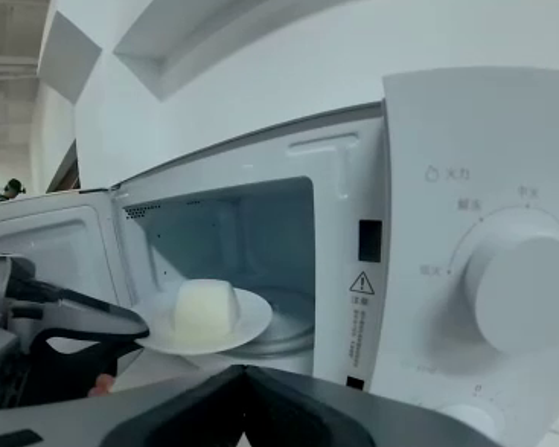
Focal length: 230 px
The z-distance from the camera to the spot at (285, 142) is 13.3cm.
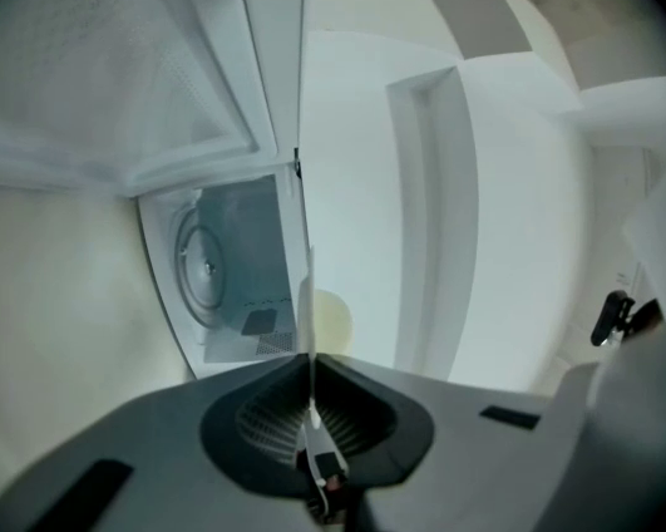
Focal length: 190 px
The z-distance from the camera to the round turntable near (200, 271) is 29.7cm.
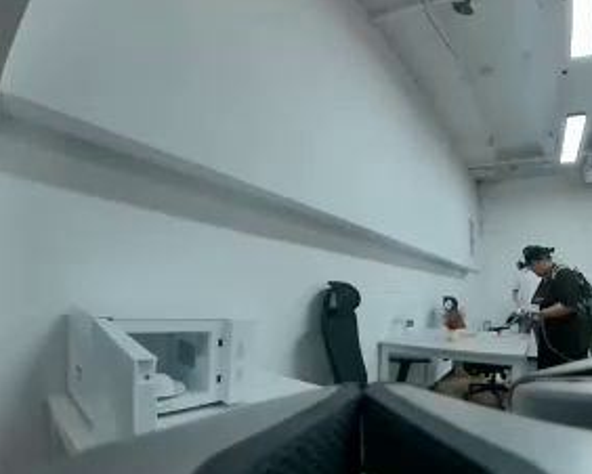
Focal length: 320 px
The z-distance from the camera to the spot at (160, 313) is 104.7cm.
